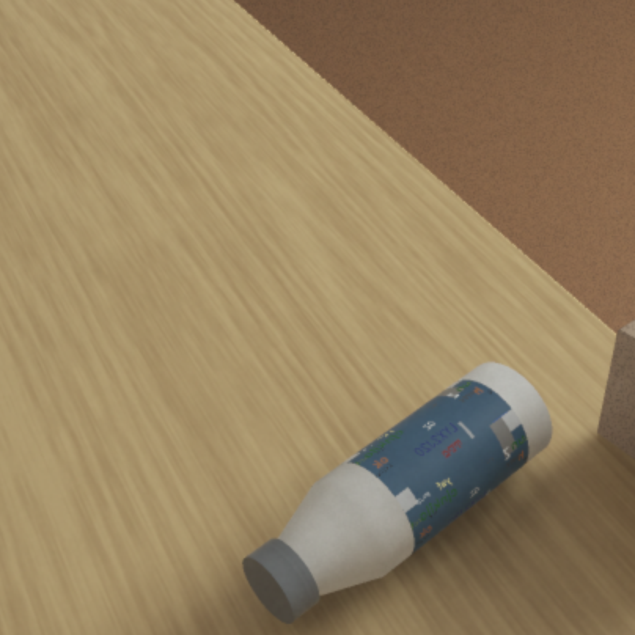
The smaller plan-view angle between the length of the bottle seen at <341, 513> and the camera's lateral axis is 42 deg.
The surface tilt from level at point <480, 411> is 14 deg.
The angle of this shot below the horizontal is 41 deg.
